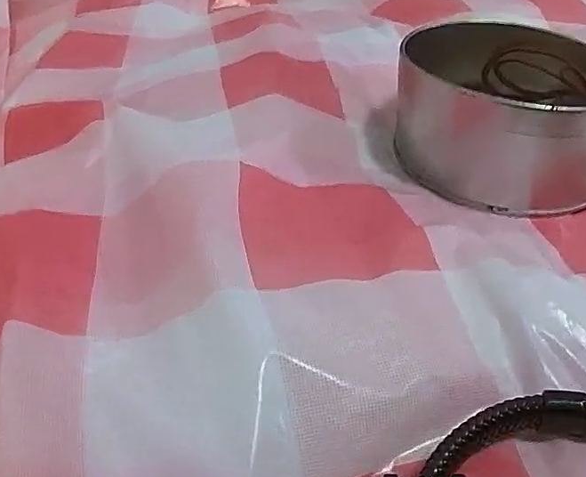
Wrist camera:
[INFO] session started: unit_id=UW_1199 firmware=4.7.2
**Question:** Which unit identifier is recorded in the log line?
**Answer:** UW_1199

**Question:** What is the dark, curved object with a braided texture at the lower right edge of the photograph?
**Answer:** It appears to be part of a dark braided band or cord, only partly in view.

**Question:** Find the distance between the cloth at (62, 308) and the camera. In cm, please. Roughly is fine. Tell me briefly.
**Answer:** Looks like 15 centimeters.

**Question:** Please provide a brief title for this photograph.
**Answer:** Objects on a Checked Tablecloth

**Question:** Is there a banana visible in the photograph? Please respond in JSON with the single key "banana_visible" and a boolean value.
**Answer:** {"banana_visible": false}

